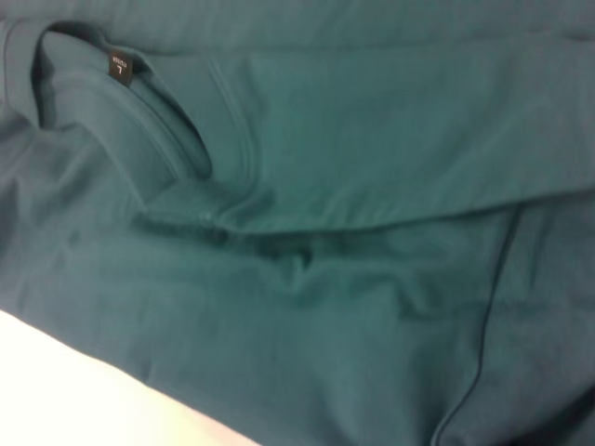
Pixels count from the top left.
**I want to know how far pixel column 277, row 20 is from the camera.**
28.2 cm

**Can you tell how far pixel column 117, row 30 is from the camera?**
34.0 cm

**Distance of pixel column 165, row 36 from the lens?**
31.9 cm

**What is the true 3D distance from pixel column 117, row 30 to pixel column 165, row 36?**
4.1 cm

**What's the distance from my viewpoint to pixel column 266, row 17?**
28.6 cm

